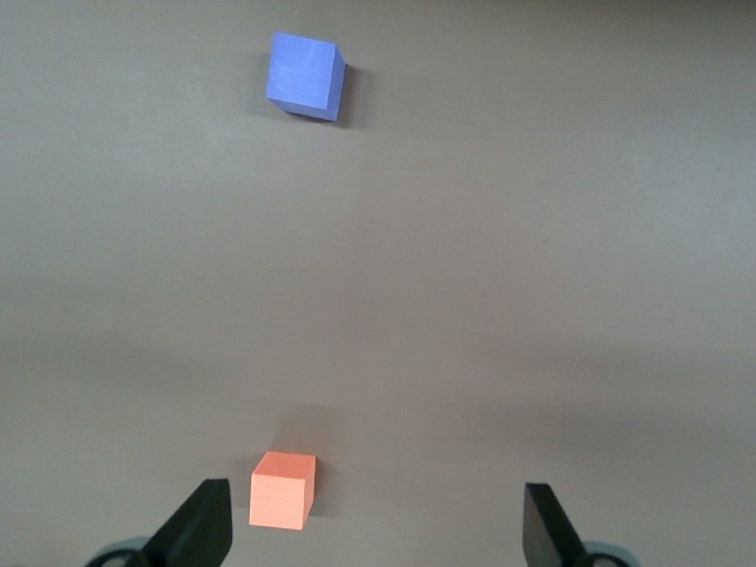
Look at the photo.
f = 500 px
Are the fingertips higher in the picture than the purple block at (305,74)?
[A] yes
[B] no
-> B
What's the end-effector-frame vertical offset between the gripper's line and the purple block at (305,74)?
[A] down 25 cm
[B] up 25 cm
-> B
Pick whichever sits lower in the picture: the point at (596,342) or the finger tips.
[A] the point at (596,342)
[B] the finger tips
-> B
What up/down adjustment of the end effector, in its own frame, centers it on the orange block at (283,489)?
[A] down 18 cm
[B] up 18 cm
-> A
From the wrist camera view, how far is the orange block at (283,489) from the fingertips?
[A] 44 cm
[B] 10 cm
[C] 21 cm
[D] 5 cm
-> A
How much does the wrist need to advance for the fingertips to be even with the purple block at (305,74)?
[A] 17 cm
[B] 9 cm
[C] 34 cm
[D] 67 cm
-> C
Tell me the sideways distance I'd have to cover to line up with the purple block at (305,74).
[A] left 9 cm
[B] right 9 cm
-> A
